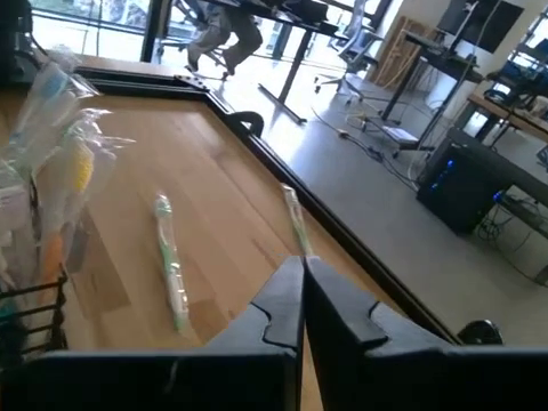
Pixel <351, 139> or pixel <322, 154>, farther from camera?
pixel <351, 139>
Camera-to-pixel <426, 272> range, in metres?
2.18
camera to pixel <458, 199> distance pls
I need it in metres.
2.71
